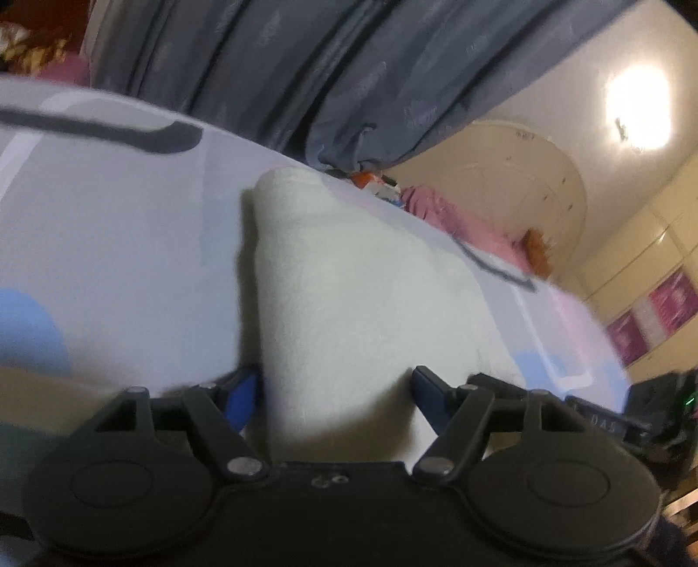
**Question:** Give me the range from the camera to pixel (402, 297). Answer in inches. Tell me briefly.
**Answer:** Pixel (402, 297) appears at a camera distance of 6.9 in.

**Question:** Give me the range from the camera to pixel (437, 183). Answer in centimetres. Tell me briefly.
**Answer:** Pixel (437, 183) appears at a camera distance of 135.4 cm.

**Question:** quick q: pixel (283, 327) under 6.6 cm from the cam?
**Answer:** no

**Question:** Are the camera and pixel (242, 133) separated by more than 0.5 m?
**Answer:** yes

